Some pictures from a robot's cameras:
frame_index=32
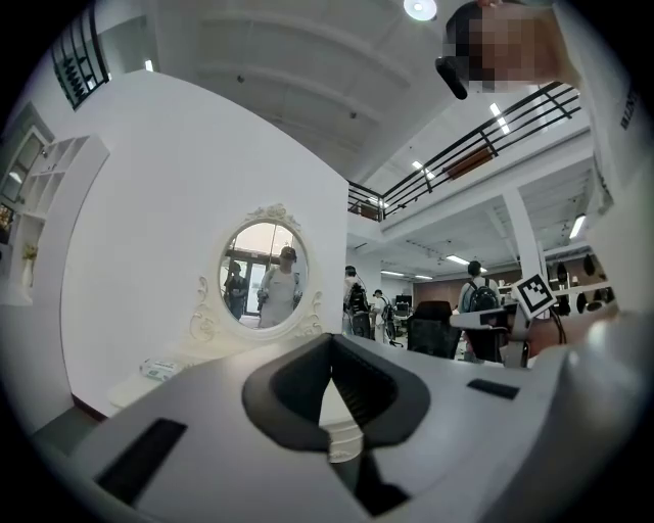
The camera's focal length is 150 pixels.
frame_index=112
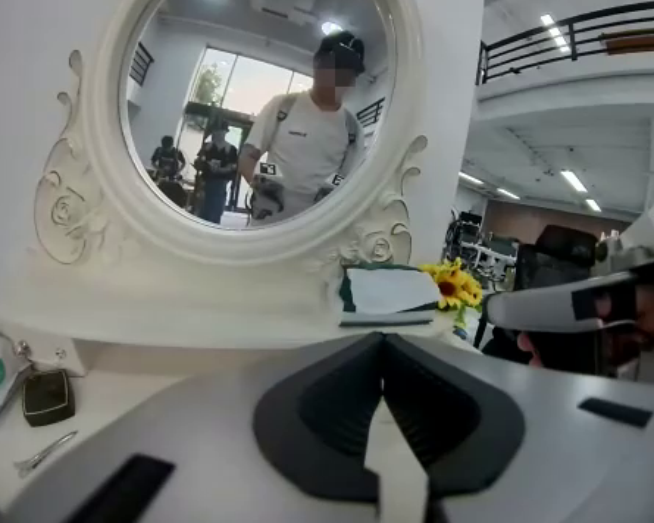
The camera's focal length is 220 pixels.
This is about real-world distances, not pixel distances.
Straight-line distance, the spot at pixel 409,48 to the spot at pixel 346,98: 0.5 ft.
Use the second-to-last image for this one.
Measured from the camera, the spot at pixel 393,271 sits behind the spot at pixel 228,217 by 13.7 ft.
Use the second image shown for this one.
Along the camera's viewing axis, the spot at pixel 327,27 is 0.9 ft out.
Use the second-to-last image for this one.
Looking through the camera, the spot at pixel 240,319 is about 2.2 ft away.
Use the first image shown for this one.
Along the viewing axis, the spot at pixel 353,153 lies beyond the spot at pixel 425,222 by 5.7 ft.
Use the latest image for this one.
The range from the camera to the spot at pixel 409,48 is 0.9 ft.
